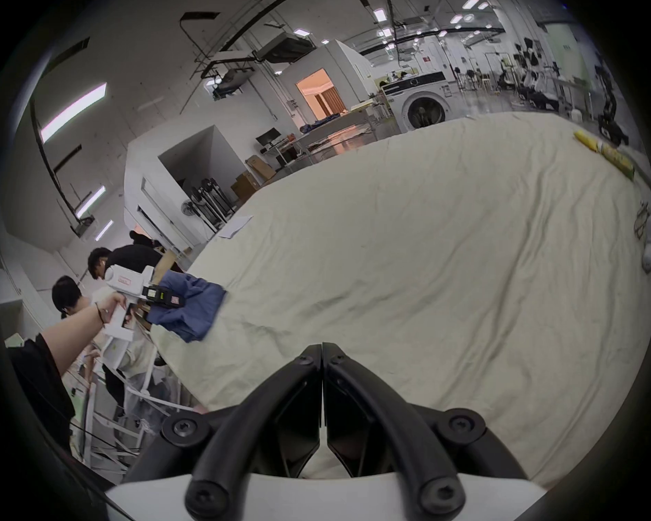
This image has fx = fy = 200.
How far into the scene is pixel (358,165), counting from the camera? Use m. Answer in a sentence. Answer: Pixel (358,165) appears at a camera distance of 0.679 metres.
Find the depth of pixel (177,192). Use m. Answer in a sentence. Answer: The distance between the lens and pixel (177,192) is 3.376 metres.
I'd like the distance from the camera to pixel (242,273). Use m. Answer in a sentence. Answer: The image puts pixel (242,273) at a depth of 0.517 metres.
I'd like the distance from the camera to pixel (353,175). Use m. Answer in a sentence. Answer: Relative to the camera, pixel (353,175) sits at a depth of 0.624 metres.
